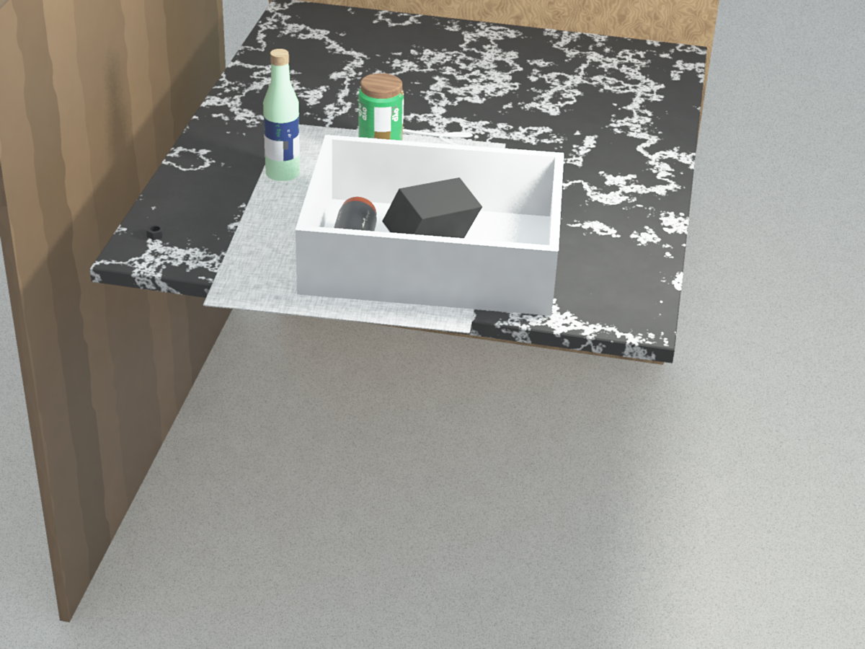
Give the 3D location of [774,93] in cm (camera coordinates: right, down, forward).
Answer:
(108.0, -72.9, 485.0)

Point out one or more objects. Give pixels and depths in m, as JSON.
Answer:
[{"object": "bottle", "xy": [281, 122], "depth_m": 2.621}, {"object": "jar", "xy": [380, 107], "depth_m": 2.682}]

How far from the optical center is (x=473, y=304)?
238.8 centimetres

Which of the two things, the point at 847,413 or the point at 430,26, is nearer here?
the point at 430,26

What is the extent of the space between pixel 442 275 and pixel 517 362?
132.7 cm

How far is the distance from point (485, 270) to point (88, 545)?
43.83 inches

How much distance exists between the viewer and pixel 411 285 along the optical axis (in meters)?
2.379

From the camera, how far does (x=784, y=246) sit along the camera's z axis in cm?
412.0

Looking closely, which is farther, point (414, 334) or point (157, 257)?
point (414, 334)

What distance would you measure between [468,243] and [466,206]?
0.173 metres

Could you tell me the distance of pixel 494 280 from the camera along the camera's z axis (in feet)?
7.738

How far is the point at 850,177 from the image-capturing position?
4.434 metres

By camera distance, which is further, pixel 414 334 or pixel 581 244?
pixel 414 334

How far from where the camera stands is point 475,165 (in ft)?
8.444

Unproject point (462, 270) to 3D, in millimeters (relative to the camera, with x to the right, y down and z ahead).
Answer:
(46, -83, 2353)

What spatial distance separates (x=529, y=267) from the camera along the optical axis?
7.672 ft

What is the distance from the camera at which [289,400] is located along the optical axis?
351.8 cm

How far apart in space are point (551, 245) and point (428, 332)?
4.736ft
